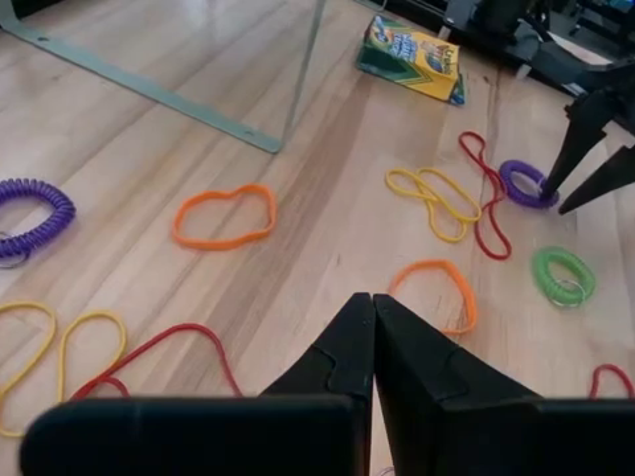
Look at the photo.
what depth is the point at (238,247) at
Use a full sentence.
The camera is separated from the point at (238,247) by 260 mm.
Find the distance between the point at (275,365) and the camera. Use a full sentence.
The point at (275,365) is at a depth of 221 mm.
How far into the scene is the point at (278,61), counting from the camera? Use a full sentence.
The distance between the lens and the point at (278,61) is 394 mm.
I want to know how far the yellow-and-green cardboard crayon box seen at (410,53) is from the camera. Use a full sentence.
The image puts the yellow-and-green cardboard crayon box seen at (410,53) at a depth of 426 mm.
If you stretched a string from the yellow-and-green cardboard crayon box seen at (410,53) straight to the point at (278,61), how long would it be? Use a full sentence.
The Euclidean distance from the yellow-and-green cardboard crayon box seen at (410,53) to the point at (278,61) measures 135 mm.
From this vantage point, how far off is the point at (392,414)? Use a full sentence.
The camera depth at the point at (392,414) is 83 mm.
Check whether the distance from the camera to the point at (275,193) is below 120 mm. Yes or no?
No
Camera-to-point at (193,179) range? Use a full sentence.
The distance from the camera to the point at (193,179) is 284 mm.
